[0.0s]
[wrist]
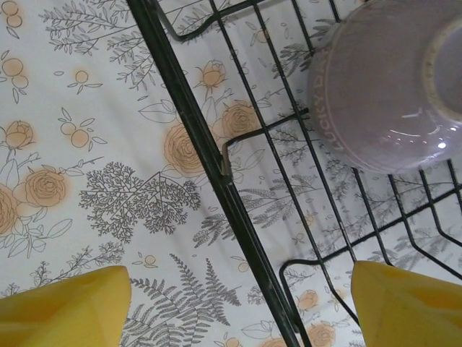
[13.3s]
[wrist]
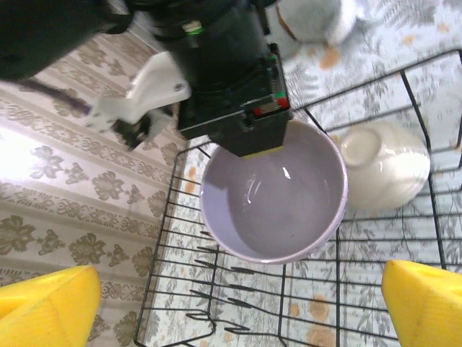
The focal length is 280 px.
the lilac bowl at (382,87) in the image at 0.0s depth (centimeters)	14.6
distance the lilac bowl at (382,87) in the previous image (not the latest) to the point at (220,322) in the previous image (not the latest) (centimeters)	20.6
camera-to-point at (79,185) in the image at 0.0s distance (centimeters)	20.1
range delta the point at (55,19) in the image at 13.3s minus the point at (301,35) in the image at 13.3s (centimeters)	-41.3
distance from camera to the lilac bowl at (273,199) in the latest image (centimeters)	25.8
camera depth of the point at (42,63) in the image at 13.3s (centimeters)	13.2
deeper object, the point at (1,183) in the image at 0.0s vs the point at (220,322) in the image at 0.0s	point at (220,322) in the image at 0.0s
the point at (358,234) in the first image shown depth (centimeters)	24.0
